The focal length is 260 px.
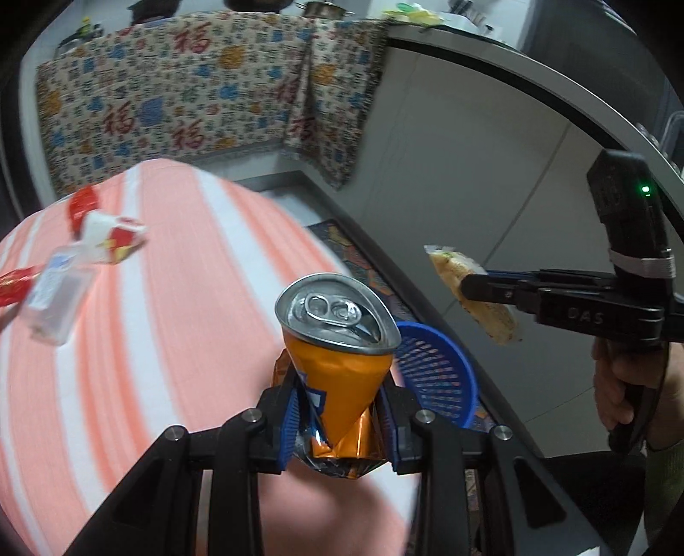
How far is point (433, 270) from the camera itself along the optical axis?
2.276 feet

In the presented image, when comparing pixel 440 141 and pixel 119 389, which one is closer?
pixel 119 389

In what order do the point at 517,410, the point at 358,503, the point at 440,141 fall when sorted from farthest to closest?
the point at 517,410 → the point at 440,141 → the point at 358,503

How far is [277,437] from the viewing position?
2.69 inches

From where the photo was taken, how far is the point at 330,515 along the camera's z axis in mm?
110

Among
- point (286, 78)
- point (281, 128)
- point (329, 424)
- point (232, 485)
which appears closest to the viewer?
point (232, 485)

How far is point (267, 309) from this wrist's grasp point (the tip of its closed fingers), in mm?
77

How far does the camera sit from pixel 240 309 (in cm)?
17.9

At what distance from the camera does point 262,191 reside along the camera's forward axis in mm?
1046

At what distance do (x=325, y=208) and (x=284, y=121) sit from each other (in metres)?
0.405

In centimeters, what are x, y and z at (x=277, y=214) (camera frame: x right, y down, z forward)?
(-6.1, -8.6, 25.5)

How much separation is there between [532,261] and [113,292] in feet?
2.160

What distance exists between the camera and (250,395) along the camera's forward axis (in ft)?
0.473

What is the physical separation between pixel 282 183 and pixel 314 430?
1145 mm

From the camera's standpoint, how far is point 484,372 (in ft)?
2.118

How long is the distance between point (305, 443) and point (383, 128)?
763 millimetres

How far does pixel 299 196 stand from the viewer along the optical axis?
1.100 m

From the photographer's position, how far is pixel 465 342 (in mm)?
679

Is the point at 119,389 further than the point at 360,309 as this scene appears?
Yes

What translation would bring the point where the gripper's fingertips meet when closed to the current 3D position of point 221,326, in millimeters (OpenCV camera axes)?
(-79, -15, 37)

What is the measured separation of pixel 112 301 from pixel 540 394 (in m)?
0.819

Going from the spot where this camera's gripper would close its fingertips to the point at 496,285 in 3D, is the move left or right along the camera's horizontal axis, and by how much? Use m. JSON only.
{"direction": "right", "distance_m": 0.093}

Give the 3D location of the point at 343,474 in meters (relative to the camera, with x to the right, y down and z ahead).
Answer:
(0.003, 0.071, 0.089)

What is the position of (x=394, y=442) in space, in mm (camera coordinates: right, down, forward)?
(16, 41, 66)

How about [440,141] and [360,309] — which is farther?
[440,141]

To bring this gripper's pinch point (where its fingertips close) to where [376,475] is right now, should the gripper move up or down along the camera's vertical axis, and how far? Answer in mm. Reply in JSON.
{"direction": "down", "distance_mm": 71}

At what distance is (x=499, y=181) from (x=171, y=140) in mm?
924
